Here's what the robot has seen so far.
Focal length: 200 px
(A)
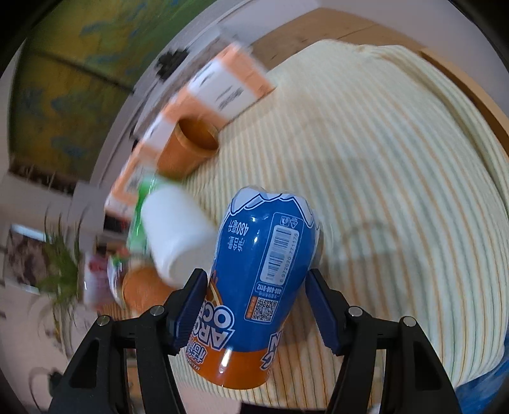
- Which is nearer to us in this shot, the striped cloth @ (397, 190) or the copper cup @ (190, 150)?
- It's the striped cloth.
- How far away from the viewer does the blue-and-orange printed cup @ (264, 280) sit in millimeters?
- 96 mm, roughly.
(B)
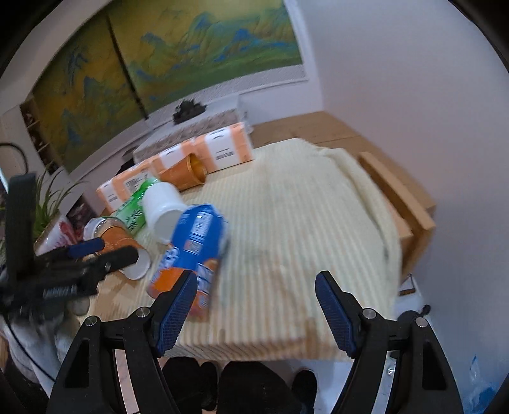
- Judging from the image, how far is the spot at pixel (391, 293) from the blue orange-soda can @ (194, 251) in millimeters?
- My estimate is 234 mm.
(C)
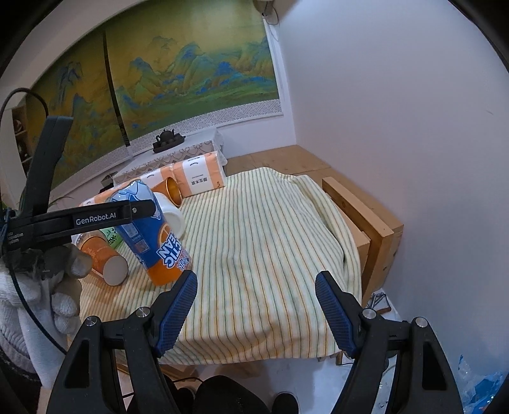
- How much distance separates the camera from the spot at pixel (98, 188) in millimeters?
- Depth: 1623 mm.
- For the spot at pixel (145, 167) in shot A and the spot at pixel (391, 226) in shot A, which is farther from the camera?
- The spot at pixel (145, 167) in shot A is deeper.
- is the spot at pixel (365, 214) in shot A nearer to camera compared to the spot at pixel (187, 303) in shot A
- No.
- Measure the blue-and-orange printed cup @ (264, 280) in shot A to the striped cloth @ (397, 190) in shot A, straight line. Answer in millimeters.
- Roughly 110 mm in a straight line.
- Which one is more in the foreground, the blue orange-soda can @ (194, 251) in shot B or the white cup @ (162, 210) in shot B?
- The blue orange-soda can is the nearer one.
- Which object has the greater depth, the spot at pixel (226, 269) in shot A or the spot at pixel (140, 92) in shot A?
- The spot at pixel (140, 92) in shot A is further away.
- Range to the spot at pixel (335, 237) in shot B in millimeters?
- Maybe 216 mm.
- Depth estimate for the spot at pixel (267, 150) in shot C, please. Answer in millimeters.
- 1795 mm.
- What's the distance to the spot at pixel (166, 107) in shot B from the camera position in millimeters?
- It's roughly 1437 mm from the lens.
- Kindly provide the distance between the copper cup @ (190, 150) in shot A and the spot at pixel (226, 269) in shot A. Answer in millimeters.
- About 178 mm apart.
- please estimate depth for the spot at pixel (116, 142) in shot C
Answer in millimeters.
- 1444 mm, roughly.
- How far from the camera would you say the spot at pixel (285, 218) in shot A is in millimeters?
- Depth: 99 mm.
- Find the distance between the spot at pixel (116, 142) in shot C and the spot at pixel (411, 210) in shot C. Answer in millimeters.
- About 2249 mm, straight-line.
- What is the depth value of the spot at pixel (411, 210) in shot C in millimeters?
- Approximately 589 mm.
